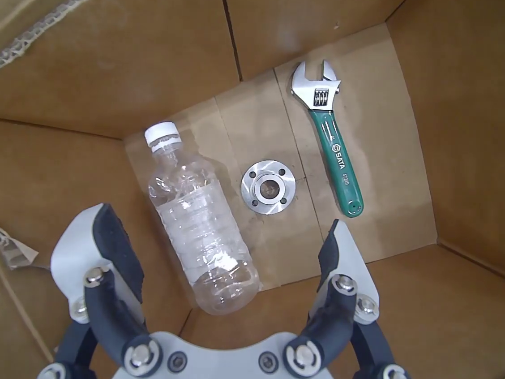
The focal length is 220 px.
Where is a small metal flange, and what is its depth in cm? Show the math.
Location: (267, 185)
Opposite edges: (241, 187), (295, 187)
Size in the image = 295 - 241 = 54 px
Physical size: about 5.6 cm
Distance from the camera = focal length * physical size / size in the image = 220 * 5.6 / 54 = 22.8 cm
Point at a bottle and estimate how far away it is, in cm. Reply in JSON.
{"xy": [186, 193], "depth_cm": 19.3}
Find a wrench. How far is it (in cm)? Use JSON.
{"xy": [317, 95], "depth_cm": 20.0}
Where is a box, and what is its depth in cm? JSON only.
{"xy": [48, 118], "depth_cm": 14.9}
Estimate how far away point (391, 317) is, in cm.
16.5
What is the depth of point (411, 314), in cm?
16.0
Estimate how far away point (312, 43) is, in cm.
18.4
